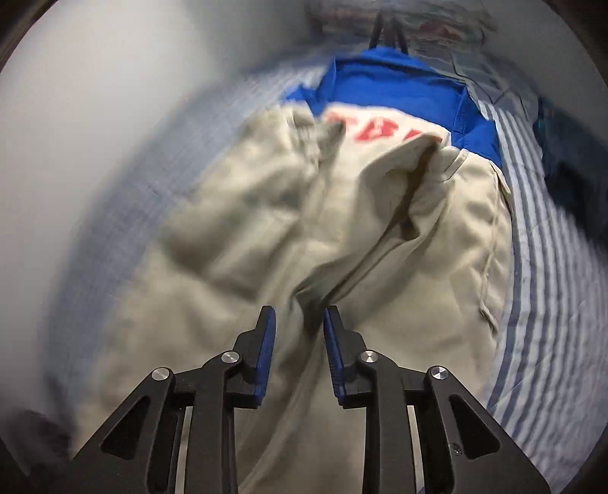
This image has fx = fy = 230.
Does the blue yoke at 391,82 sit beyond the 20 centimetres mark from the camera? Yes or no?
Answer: Yes
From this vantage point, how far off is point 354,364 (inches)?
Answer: Roughly 2.8 inches from the viewpoint.
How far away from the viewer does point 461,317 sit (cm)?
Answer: Around 11.9 centimetres.
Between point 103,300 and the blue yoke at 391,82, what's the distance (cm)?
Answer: 49.1 centimetres
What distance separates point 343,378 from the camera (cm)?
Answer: 6.6 centimetres.
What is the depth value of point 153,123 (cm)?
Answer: Somewhere near 38.0 centimetres.
